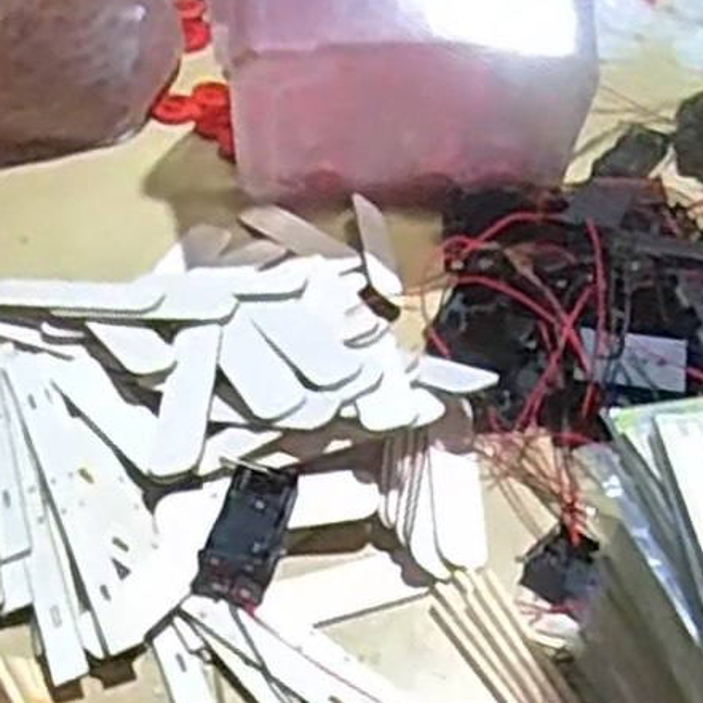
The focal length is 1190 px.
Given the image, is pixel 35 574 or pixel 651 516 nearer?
pixel 651 516

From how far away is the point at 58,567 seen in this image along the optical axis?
0.535 metres

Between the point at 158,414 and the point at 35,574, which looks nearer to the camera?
the point at 35,574

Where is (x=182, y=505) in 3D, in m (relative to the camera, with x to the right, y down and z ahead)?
(-0.080, 0.073, 0.565)

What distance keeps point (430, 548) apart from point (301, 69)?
28.0 centimetres

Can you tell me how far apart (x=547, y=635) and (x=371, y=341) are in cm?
18.3

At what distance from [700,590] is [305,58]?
0.379 m

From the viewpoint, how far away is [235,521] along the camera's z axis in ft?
1.790

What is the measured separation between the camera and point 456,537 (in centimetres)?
56.0

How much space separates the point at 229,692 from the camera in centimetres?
50.1

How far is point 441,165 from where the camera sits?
73.8cm

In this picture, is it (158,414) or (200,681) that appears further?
(158,414)

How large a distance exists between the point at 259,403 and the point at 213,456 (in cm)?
3.5

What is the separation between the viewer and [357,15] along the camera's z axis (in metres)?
0.665

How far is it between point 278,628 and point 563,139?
35.4 cm

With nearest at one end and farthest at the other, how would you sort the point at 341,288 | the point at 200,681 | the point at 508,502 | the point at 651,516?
the point at 651,516
the point at 200,681
the point at 508,502
the point at 341,288

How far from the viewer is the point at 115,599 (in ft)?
1.714

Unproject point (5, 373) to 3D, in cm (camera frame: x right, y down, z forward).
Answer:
(-18.0, 1.2, 62.9)

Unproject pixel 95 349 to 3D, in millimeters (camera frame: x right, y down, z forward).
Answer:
(-138, -1, 649)

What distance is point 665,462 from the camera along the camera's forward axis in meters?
0.442

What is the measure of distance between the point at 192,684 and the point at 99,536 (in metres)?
0.088

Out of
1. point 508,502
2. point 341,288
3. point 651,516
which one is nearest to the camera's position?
point 651,516

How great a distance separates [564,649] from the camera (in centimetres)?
51.4
